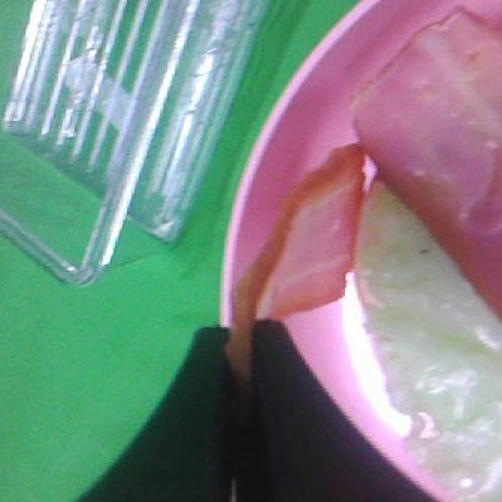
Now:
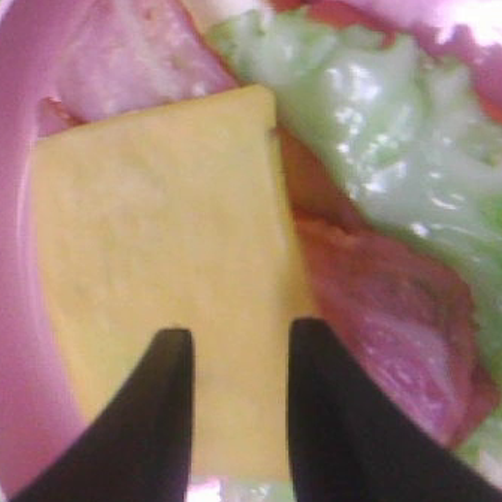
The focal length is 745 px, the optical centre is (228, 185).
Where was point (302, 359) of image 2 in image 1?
on the gripper
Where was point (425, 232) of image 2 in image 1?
out of view
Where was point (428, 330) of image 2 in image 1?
out of view
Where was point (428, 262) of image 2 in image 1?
out of view
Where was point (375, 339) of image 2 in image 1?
out of view
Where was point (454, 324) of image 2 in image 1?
out of view
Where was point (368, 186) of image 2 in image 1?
out of view
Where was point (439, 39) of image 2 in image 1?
out of view
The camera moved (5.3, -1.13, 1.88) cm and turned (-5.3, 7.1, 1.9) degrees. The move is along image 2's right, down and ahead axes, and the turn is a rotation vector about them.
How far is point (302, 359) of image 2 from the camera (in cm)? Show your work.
Match in image 1: it moves with the camera, so can't triangulate
Estimated depth: about 10.3 cm
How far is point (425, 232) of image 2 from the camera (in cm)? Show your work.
Match in image 1: out of view, so can't triangulate
Estimated depth: about 14.2 cm
